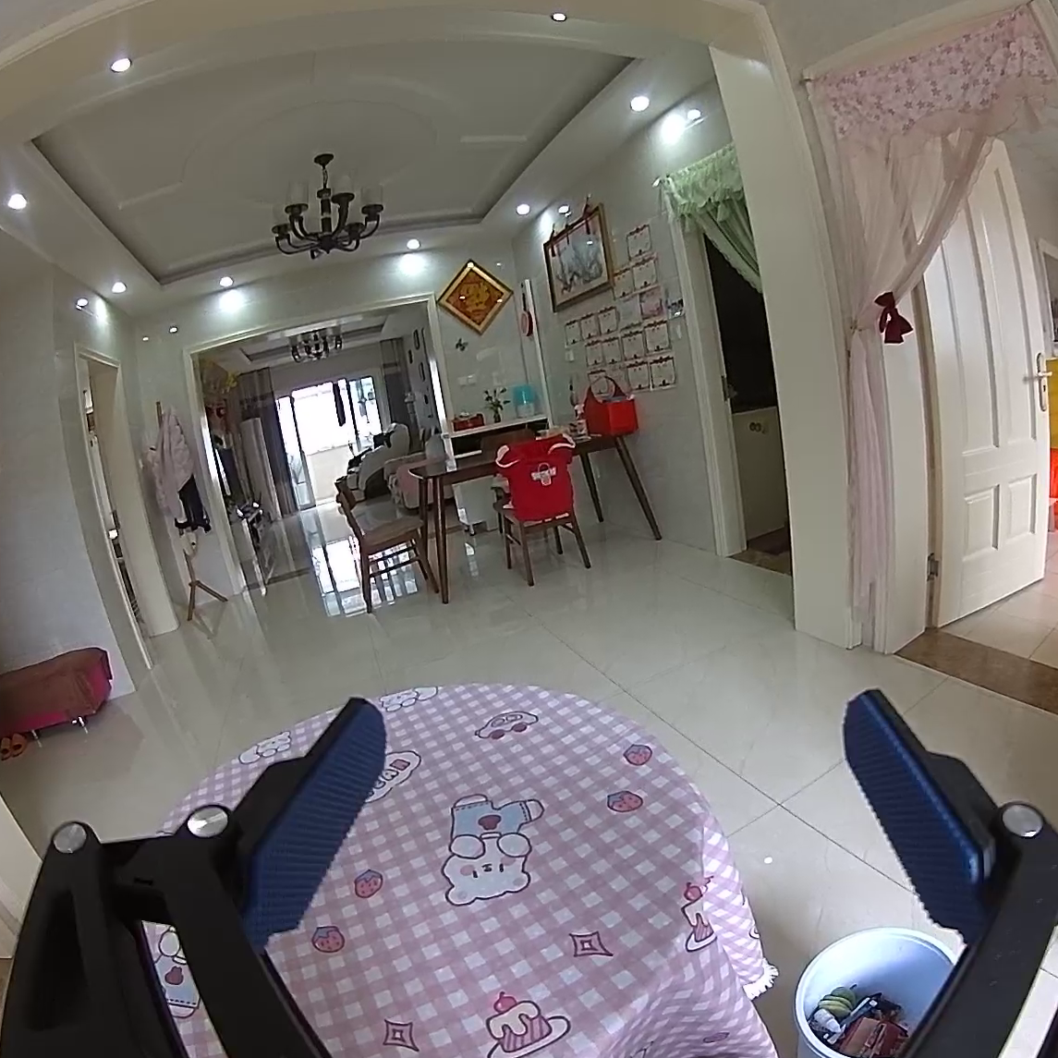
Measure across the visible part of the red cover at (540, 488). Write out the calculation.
Real span ≈ 46.9 cm
Opposite edges: (532, 440), (546, 519)
Span in the image = √((546 − 532)² + (519 − 440)²) = 80 px
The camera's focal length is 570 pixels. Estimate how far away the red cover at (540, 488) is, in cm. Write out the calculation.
Distance = focal length × real span / span in the image = 570 × 46.9 / 80 = 334.2 cm
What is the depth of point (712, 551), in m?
3.404
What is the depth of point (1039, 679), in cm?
152.5
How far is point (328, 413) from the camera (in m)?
5.139
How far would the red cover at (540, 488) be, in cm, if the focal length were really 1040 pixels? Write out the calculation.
Distance = focal length × real span / span in the image = 1040 × 46.9 / 80 = 609.7 cm
